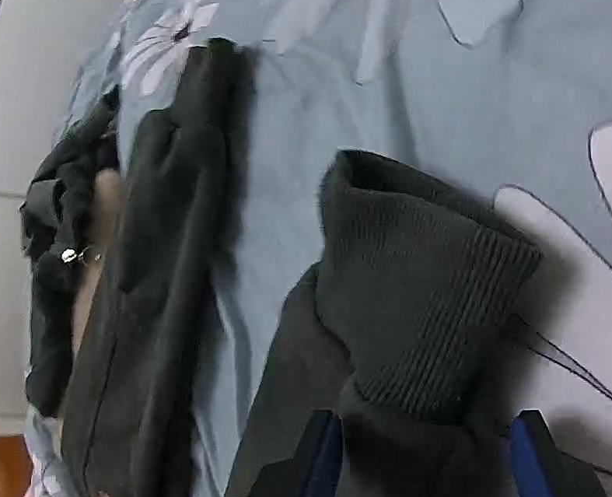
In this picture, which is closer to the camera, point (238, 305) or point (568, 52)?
point (568, 52)

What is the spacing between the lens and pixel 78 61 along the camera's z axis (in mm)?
1454

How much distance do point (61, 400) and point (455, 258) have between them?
463mm

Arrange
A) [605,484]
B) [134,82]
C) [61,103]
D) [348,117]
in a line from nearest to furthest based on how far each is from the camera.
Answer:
[605,484] → [348,117] → [134,82] → [61,103]

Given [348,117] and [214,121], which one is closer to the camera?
[348,117]

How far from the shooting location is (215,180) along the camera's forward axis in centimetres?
27.8

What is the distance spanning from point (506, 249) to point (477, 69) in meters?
0.076

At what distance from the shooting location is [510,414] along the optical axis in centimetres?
12.2

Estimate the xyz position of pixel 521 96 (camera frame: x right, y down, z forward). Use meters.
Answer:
(0.066, -0.050, 0.136)

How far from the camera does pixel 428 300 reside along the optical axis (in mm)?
121

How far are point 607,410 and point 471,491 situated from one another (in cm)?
4.7

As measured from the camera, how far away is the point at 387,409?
4.89 inches

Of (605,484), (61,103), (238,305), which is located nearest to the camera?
(605,484)

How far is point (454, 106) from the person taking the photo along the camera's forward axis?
0.159m

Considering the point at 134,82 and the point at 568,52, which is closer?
the point at 568,52

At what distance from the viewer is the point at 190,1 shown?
50.4cm

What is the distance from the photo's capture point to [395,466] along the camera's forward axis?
0.121m

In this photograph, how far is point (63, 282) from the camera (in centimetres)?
44.5

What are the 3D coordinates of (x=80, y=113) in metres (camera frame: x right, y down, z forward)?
(-0.507, -0.297, 0.938)

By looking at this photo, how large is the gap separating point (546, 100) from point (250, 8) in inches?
10.01

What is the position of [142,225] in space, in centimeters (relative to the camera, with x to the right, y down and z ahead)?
(-10.5, -1.6, 29.3)

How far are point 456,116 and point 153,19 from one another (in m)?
0.594

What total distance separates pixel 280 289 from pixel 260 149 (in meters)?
0.082
